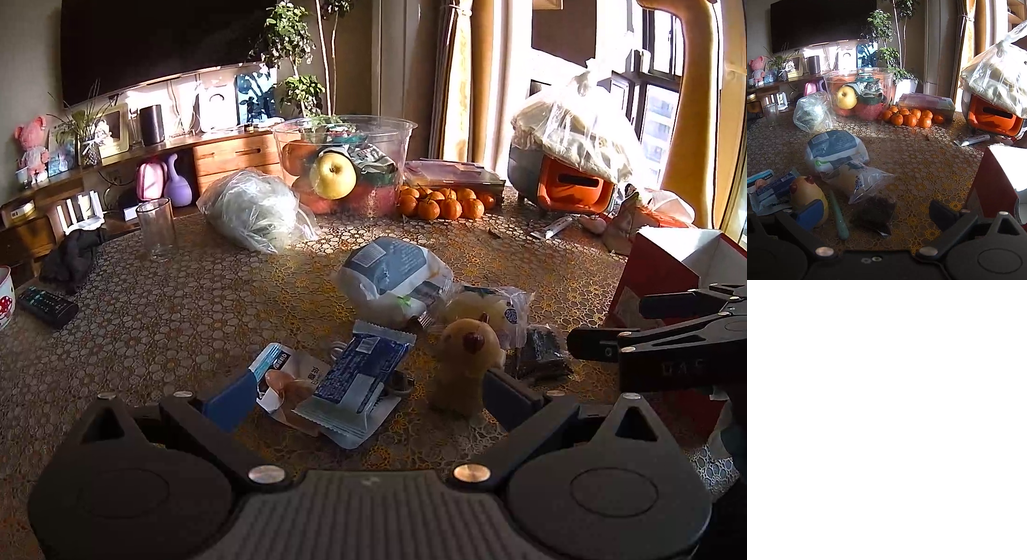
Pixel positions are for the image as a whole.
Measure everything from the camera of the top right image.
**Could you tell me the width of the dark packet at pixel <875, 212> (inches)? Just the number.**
2.0

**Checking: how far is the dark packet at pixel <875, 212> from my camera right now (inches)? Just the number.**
8.9

